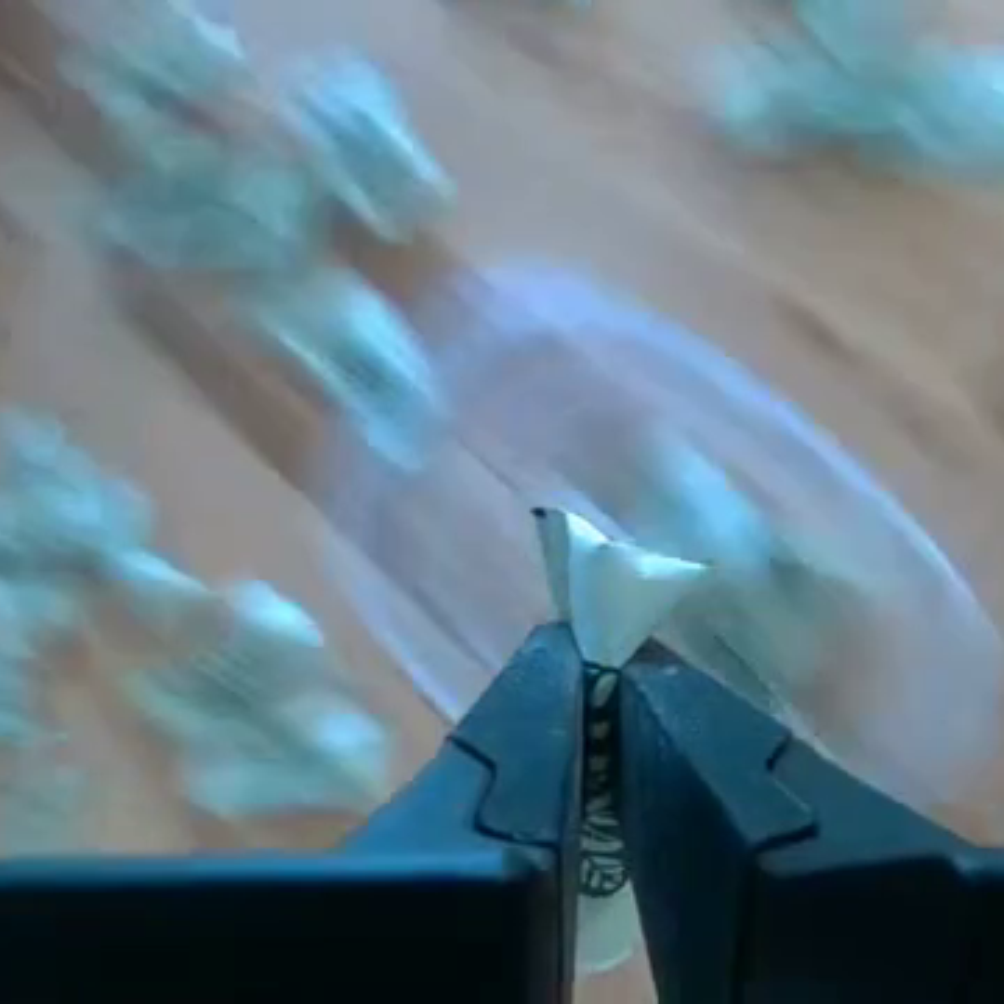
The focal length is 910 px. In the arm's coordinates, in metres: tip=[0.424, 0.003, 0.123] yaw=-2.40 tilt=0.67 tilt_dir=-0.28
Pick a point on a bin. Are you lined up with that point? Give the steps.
Bin: pixel (754, 628)
Where the gripper would land, going straight down: (753, 672)
Error right in the picture ≈ 0.001 m
Error up in the picture ≈ 0.010 m
Picture right, in the arm's axes = (cos(yaw), sin(yaw)) = (cos(-2.40), sin(-2.40)) = (-0.737, -0.675)
Picture up, in the arm's axes = (-sin(yaw), cos(yaw)) = (0.675, -0.737)
Move = error right × picture right + error up × picture up = 0.001 × (-0.737, -0.675) + 0.010 × (0.675, -0.737) = (0.006, -0.008) m
Target = tip + move = (0.424, 0.003) + (0.006, -0.008) = (0.430, -0.005) m
Length of the move = √(0.006² + (-0.008)²) = 0.010 m
Lined up (within 0.02 m)? 0.010 < 0.02, so yes
